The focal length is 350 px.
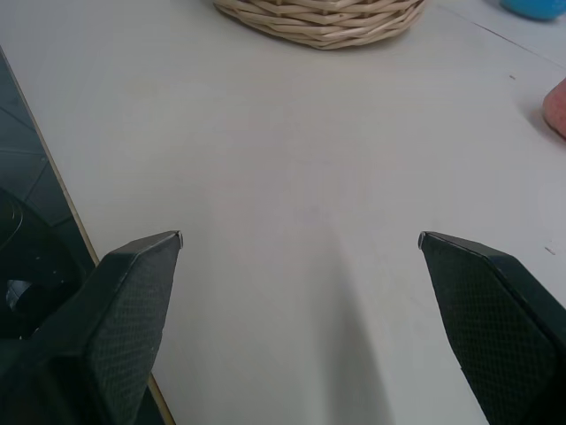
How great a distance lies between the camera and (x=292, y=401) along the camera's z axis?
11.9cm

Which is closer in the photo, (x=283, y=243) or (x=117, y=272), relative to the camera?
(x=117, y=272)

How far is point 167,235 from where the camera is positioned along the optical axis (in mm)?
93

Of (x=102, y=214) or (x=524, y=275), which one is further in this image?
(x=102, y=214)

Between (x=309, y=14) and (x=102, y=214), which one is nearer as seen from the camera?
(x=102, y=214)

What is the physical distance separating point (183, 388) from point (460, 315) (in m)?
0.089

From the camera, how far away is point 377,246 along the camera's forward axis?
0.165m

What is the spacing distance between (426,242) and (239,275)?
3.02 inches

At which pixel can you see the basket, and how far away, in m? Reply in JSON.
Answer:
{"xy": [322, 19], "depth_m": 0.234}

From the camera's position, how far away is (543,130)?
0.799ft

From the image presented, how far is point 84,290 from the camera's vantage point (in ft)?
0.207

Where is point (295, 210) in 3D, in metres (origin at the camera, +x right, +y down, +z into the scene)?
(0.008, 0.000, 0.174)

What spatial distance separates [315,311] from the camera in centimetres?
14.1

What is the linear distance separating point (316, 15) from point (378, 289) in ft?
0.604

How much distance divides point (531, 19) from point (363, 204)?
0.339 metres

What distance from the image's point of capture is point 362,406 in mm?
120

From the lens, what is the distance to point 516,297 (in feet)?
0.207

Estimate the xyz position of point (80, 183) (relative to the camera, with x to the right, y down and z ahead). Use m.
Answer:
(-0.096, -0.013, 0.169)
